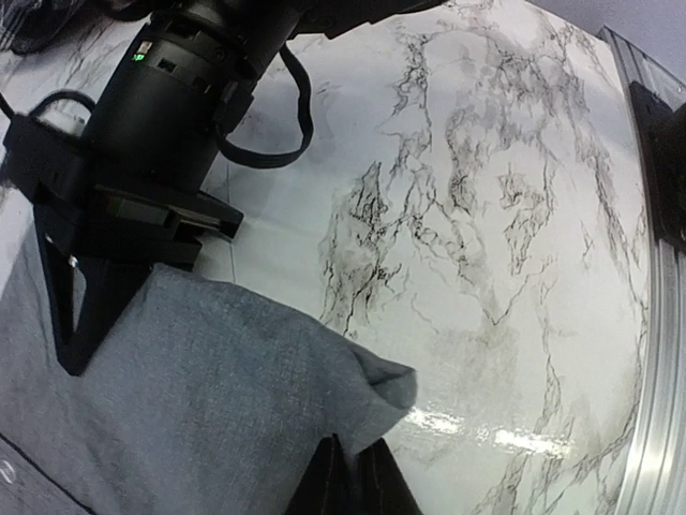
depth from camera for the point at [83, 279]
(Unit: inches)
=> roughly 5.3 in
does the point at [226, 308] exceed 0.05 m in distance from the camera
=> yes
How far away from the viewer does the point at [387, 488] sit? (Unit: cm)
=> roughly 6.7 cm
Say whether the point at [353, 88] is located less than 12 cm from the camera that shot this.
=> no
